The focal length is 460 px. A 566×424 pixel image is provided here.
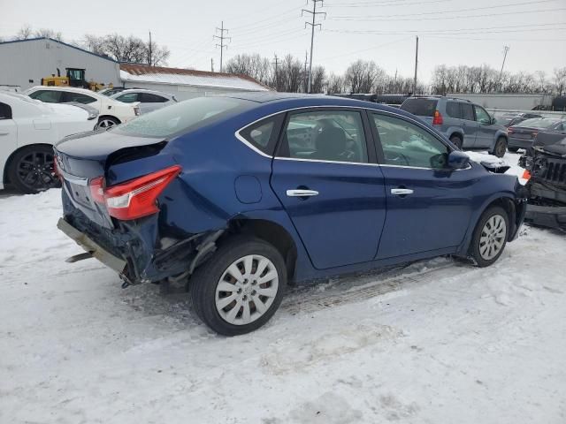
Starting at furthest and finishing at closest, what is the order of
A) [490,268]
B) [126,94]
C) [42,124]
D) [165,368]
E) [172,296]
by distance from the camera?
[126,94], [42,124], [490,268], [172,296], [165,368]

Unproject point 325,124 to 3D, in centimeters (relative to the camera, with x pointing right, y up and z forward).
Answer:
(33, 69, 357)

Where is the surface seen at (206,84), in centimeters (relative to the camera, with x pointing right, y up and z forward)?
(-800, 1336, 4797)

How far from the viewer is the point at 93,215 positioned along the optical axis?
3.13 meters

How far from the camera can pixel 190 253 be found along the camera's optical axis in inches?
116

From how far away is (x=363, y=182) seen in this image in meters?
3.59

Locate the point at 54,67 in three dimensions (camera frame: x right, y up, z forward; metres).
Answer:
(-20.98, 13.27, 42.09)

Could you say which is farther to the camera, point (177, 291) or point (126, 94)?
point (126, 94)

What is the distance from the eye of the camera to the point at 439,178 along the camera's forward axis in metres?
4.13

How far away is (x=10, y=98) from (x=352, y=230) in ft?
19.4

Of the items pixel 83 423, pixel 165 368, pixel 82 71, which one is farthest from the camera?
pixel 82 71

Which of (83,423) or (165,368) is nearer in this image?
(83,423)

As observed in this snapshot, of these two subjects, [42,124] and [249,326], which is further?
[42,124]

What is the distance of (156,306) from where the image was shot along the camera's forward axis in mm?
3625

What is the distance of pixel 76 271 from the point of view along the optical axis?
4215mm

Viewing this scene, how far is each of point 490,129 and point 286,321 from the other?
45.4ft

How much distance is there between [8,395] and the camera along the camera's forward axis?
2.53 meters

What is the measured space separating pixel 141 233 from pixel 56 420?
1.08 meters

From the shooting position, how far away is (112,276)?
411cm

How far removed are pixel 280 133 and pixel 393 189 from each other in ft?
3.60

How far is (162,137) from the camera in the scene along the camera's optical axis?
10.1ft

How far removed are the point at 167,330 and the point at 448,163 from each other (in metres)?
2.85

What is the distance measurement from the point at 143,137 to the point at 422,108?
1216cm
